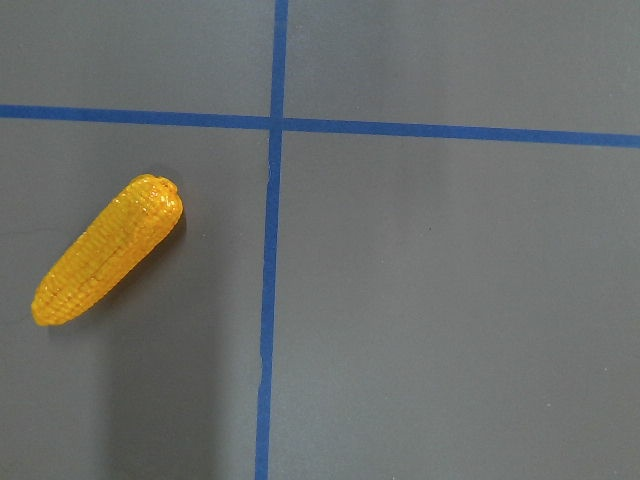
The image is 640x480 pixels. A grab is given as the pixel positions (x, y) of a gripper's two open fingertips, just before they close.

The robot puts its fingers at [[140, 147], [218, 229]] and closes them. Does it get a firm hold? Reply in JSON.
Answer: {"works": false, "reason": "slips"}

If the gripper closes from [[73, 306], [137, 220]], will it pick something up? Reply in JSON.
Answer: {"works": false, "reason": "too_narrow"}

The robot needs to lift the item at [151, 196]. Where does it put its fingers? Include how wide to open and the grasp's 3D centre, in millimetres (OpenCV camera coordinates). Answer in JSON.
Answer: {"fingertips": [[84, 226], [144, 280]], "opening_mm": 60, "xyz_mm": [-154, 11, 344]}

